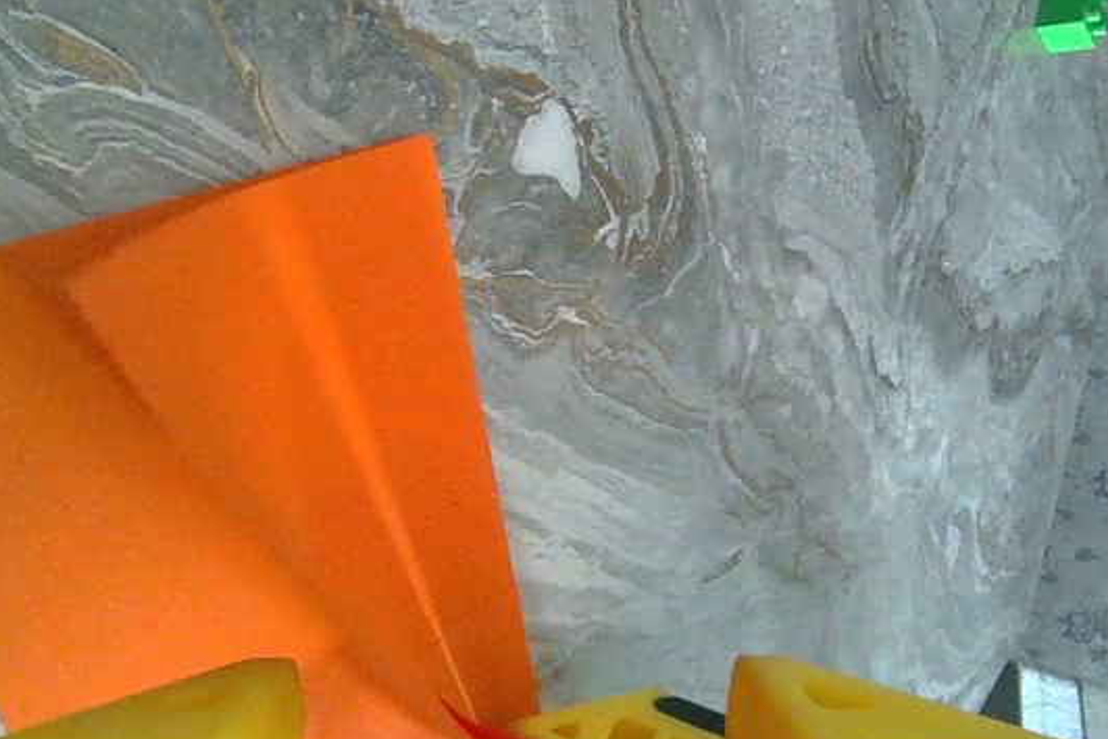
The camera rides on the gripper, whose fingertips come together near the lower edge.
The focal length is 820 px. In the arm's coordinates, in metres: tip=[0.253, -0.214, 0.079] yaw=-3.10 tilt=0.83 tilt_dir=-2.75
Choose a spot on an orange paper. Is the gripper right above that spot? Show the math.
Orange paper: pixel (169, 442)
Where the gripper would land: (238, 553)
Offset right in the picture ≈ -0.011 m
Offset up in the picture ≈ 0.021 m
Picture right, in the arm's axes = (cos(yaw), sin(yaw)) = (cos(-3.10), sin(-3.10)) = (-0.999, -0.042)
Picture up, in the arm's axes = (-sin(yaw), cos(yaw)) = (0.042, -0.999)
Move = offset right × picture right + offset up × picture up = -0.011 × (-0.999, -0.042) + 0.021 × (0.042, -0.999) = (0.012, -0.021) m
Target = tip + move = (0.253, -0.214) + (0.012, -0.021) = (0.265, -0.235) m
Distance to move = √(0.012² + (-0.021)²) = 0.024 m
Lined up (within 0.02 m)? 0.024 ≥ 0.02, so no
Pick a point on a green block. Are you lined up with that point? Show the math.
Green block: pixel (1071, 19)
Where the gripper would land: (238, 553)
Offset right in the picture ≈ 0.409 m
Offset up in the picture ≈ 0.151 m
Picture right, in the arm's axes = (cos(yaw), sin(yaw)) = (cos(-3.10), sin(-3.10)) = (-0.999, -0.042)
Picture up, in the arm's axes = (-sin(yaw), cos(yaw)) = (0.042, -0.999)
Move = offset right × picture right + offset up × picture up = 0.409 × (-0.999, -0.042) + 0.151 × (0.042, -0.999) = (-0.402, -0.168) m
Target = tip + move = (0.253, -0.214) + (-0.402, -0.168) = (-0.149, -0.382) m
Distance to move = √((-0.402)² + (-0.168)²) = 0.436 m
Lined up (within 0.02 m)? 0.436 ≥ 0.02, so no
